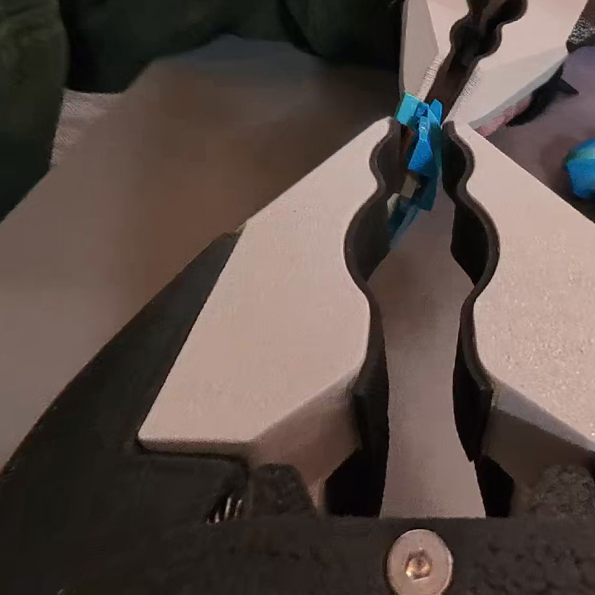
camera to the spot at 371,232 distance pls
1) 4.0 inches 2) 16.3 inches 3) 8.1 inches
1)
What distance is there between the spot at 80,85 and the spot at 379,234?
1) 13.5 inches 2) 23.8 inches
1)
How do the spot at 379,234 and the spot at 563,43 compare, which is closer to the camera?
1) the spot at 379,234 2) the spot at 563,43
1)
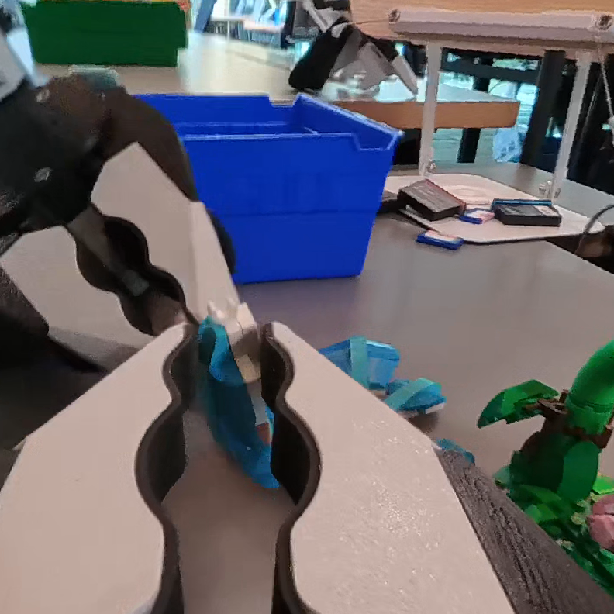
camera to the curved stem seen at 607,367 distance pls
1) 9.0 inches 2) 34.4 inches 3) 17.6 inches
1)
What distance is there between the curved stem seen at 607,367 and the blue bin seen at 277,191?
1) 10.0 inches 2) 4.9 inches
1)
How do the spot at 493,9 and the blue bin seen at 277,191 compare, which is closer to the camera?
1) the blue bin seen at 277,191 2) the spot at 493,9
1)
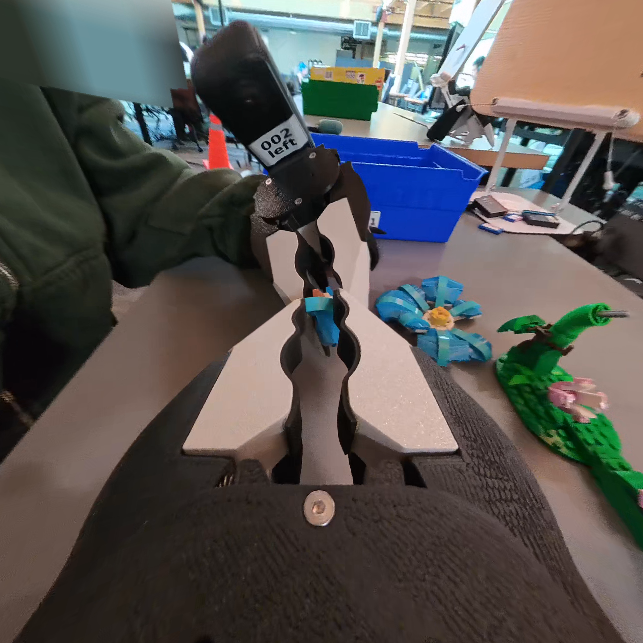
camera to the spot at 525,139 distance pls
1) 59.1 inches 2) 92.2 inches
2)
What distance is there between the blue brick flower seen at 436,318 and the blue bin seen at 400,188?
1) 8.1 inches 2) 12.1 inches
1)
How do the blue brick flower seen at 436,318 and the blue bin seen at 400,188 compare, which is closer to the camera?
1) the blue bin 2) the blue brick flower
2)
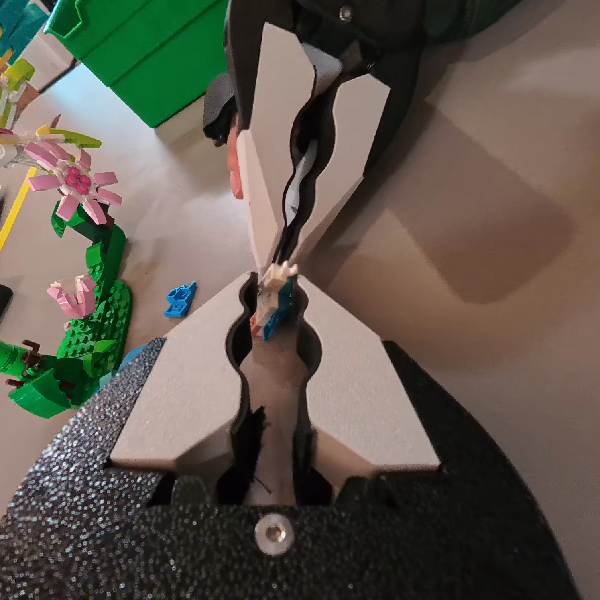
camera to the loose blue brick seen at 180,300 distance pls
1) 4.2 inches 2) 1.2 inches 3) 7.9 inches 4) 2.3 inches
3)
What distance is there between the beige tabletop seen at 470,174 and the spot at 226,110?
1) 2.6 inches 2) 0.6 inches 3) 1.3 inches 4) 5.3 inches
4)
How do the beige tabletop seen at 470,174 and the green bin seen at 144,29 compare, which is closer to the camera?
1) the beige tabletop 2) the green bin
1)
